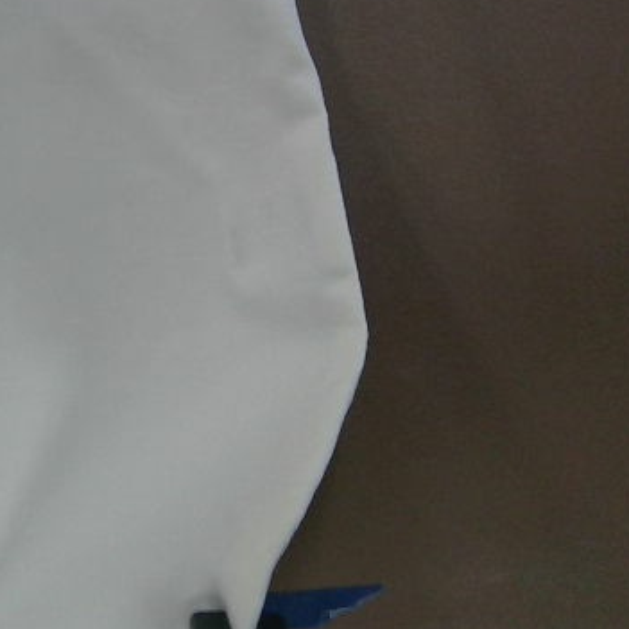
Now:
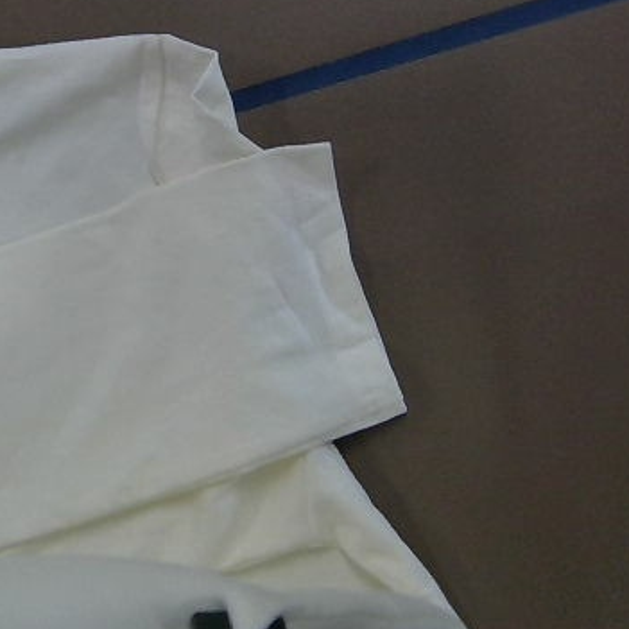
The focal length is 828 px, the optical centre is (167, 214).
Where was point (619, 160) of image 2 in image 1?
out of view
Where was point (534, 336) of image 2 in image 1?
out of view
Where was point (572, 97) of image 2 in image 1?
out of view
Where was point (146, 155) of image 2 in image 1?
out of view
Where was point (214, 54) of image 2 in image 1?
out of view
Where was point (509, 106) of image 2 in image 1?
out of view
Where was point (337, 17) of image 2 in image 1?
out of view
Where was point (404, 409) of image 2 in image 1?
out of view
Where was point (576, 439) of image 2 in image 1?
out of view
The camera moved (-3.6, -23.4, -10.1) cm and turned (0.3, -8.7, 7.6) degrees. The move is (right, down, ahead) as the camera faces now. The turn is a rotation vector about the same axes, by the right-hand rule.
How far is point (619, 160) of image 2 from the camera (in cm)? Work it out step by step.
In image 1: out of view, so can't triangulate
Depth by eye ≈ 32.3 cm
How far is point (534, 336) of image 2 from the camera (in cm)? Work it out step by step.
In image 1: out of view, so can't triangulate
Depth by eye ≈ 32.8 cm
